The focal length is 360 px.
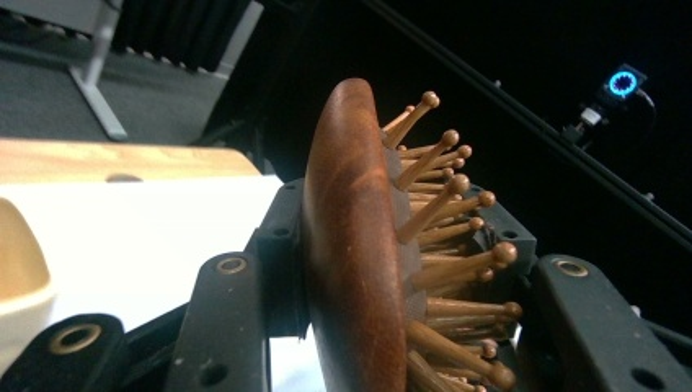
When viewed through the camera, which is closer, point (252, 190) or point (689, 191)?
point (252, 190)

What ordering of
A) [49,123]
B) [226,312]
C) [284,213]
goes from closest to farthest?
[226,312] → [284,213] → [49,123]

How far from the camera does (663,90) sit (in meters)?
0.857

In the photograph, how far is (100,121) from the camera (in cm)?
138.8

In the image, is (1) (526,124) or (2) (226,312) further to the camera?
(1) (526,124)

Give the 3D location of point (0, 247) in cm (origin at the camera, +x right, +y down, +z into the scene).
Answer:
(-17.4, 2.6, 17.8)

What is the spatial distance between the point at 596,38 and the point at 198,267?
1.078 m

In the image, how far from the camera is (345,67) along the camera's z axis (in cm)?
131.7

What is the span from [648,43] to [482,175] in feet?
1.641

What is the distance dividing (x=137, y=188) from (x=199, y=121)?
1600 millimetres

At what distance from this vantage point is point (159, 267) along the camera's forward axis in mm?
351

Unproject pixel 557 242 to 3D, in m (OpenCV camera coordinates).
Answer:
(0.596, 0.130, 0.993)

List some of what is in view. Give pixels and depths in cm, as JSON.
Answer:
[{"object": "cream-coloured container", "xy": [22, 278], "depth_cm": 17.0}]

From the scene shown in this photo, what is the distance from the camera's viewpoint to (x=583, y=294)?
65 mm

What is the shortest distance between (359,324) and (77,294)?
320 millimetres

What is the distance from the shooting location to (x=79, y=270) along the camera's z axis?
0.302 meters

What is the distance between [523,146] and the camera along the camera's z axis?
1.017 m

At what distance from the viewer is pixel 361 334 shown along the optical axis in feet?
0.200
